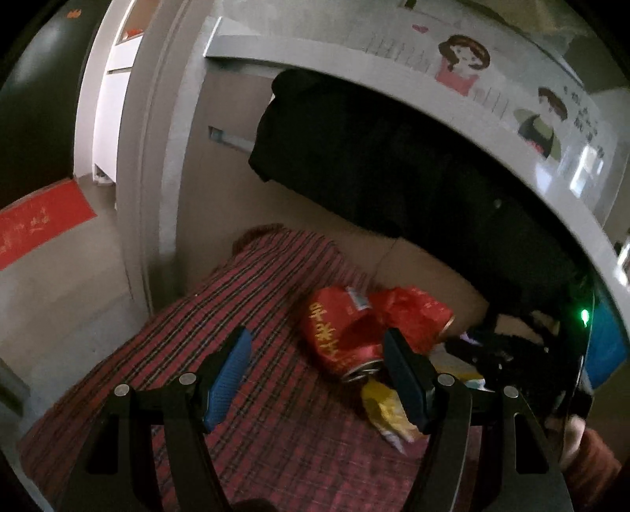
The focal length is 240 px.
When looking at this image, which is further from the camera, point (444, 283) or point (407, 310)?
point (444, 283)

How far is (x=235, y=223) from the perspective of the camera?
0.48 m

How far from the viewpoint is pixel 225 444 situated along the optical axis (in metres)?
0.14

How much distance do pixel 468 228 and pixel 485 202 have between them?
0.152 feet

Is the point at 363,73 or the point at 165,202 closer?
the point at 363,73

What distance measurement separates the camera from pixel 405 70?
0.750 ft

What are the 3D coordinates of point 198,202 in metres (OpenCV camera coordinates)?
(-0.273, -0.149, 0.504)

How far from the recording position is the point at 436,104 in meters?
0.24

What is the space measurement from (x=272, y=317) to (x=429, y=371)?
0.21 meters

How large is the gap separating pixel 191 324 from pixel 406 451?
0.26 m

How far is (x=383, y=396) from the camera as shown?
0.619ft

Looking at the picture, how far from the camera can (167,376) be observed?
167 millimetres

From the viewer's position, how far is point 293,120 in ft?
1.00

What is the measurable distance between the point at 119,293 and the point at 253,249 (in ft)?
2.48

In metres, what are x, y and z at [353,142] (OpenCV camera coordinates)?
(0.052, -0.169, 0.300)

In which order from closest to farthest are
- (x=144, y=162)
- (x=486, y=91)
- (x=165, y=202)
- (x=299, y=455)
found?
(x=299, y=455) < (x=486, y=91) < (x=144, y=162) < (x=165, y=202)

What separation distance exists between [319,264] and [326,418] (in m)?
0.22

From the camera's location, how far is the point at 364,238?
388 mm

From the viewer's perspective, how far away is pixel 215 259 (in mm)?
553

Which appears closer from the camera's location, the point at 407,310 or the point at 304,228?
the point at 407,310

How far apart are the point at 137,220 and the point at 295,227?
387mm

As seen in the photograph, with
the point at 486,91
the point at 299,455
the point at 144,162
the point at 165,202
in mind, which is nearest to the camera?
the point at 299,455

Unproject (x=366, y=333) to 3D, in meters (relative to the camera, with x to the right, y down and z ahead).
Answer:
(0.051, 0.068, 0.234)
